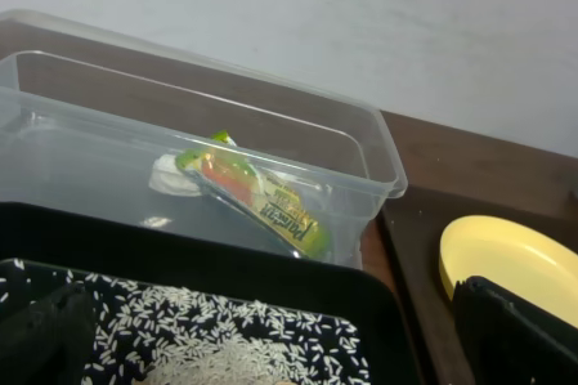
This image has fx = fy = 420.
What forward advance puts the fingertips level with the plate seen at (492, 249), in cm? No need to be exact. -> 25 centimetres from the fingertips.
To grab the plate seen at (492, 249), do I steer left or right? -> It's right for the plate seen at (492, 249).
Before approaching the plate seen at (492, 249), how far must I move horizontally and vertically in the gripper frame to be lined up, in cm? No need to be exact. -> It's 22 centimetres right and 19 centimetres down.
